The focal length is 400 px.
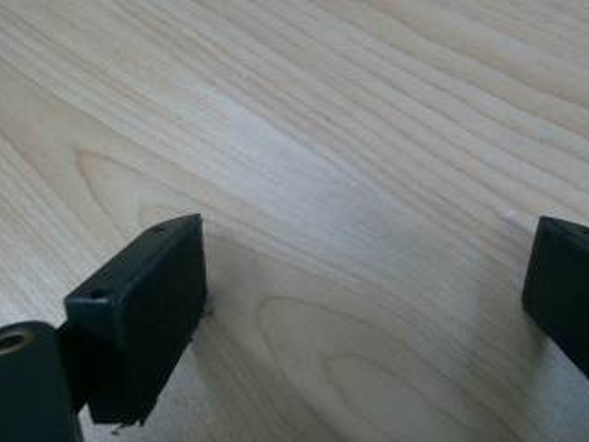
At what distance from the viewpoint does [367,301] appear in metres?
0.100

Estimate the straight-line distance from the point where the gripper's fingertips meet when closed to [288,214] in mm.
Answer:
21

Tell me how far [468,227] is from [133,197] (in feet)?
0.314

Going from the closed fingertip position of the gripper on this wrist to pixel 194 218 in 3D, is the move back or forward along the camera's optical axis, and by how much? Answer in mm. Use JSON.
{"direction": "back", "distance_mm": 21}

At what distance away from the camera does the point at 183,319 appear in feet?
0.267

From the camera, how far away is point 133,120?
0.133m

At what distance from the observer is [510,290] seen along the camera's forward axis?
0.099 metres

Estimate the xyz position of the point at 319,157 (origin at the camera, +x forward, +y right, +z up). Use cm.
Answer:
(12.2, 0.8, 1.9)

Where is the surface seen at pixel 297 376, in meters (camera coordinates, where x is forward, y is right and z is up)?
(0.094, 0.001, -0.036)

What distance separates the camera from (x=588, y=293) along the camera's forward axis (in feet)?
0.221

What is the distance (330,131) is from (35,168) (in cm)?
9.1

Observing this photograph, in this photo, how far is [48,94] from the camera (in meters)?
0.142

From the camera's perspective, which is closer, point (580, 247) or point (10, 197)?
point (580, 247)

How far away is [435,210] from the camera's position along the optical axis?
0.362 feet

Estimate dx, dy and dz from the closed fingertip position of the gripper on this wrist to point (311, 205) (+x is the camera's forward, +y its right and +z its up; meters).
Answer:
(0.003, -0.012, 0.011)

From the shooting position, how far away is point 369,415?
0.290 ft

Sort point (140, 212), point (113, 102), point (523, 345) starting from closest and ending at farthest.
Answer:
point (523, 345)
point (140, 212)
point (113, 102)

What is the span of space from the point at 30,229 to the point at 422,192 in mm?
112

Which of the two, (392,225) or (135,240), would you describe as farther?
(392,225)

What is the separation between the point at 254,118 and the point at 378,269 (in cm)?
6.3

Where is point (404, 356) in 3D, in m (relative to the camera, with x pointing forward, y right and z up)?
(0.093, 0.026, -0.032)

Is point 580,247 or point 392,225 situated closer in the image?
point 580,247

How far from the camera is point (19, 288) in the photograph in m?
0.110

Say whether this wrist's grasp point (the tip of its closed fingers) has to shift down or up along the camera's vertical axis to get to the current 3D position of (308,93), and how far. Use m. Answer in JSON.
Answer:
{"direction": "up", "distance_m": 0.049}

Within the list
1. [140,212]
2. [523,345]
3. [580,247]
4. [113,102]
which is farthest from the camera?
[113,102]

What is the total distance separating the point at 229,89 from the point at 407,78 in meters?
0.061

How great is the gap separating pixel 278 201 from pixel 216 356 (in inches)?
1.75
